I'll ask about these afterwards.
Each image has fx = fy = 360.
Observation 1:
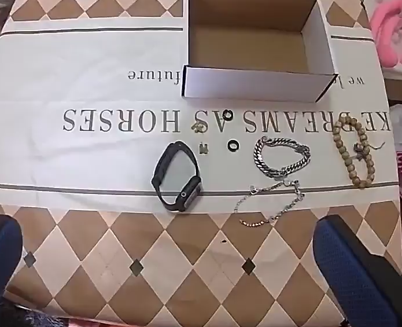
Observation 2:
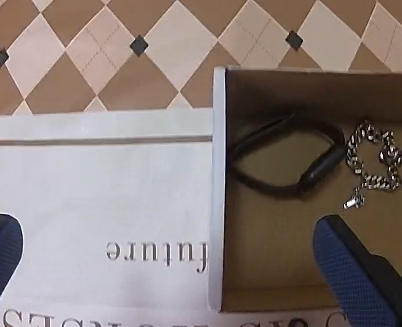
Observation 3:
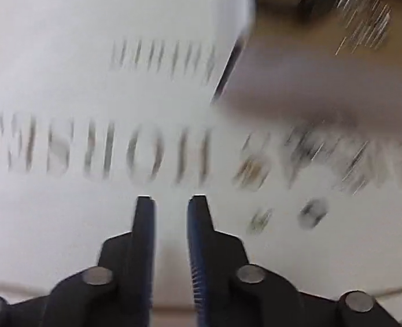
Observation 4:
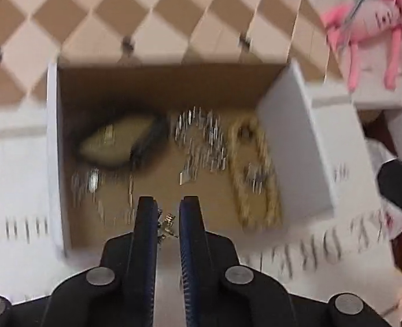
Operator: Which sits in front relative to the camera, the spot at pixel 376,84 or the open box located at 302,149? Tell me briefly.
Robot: The open box located at 302,149 is nearer.
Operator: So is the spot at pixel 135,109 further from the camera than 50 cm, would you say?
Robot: no
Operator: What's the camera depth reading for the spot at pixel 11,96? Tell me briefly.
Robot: Maybe 25.9 cm.
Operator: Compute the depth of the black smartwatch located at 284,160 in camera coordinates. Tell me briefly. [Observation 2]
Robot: It's roughly 23.5 cm from the lens.
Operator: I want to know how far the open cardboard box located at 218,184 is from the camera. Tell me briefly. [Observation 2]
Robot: That's 16.2 cm.
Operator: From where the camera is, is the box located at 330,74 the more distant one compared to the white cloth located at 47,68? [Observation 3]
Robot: no
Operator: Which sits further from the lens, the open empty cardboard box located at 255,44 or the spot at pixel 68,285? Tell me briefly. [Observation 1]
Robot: The open empty cardboard box located at 255,44 is the more distant one.
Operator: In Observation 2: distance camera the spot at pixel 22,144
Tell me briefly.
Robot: Roughly 24.0 cm from the viewpoint.
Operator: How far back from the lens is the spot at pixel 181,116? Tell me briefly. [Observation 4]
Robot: I'd say 29.4 cm.
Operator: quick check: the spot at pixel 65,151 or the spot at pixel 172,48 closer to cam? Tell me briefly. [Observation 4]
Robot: The spot at pixel 65,151, by the look of it.
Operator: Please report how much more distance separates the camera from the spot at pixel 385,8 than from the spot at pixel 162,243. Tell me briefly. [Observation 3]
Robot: Roughly 5.6 cm.
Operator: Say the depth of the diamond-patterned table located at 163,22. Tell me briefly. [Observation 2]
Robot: About 26.3 cm from the camera.
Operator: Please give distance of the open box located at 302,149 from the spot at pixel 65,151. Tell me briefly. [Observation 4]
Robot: It's about 17.7 cm.
